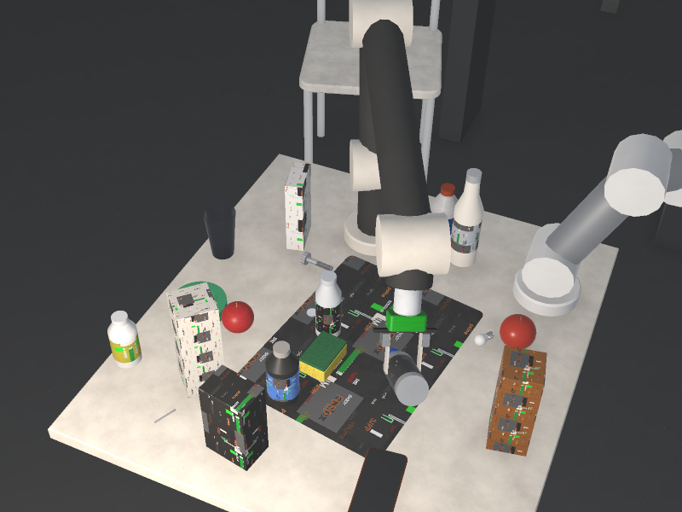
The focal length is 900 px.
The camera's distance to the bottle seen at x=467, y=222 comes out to 1.85 m.
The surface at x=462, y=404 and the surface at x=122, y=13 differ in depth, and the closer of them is the surface at x=462, y=404.
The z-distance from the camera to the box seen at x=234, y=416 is 1.46 m.
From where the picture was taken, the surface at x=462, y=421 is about 1.63 m away.
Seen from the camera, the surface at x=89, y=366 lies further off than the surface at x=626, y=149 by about 0.91 m.
